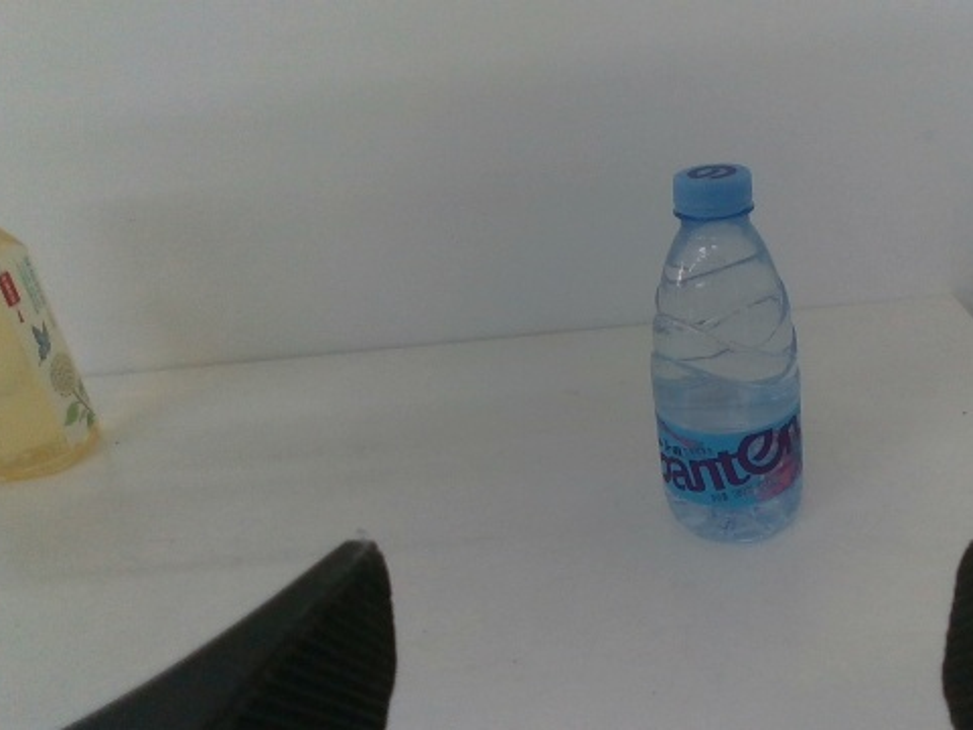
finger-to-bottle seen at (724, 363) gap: 0.257 metres
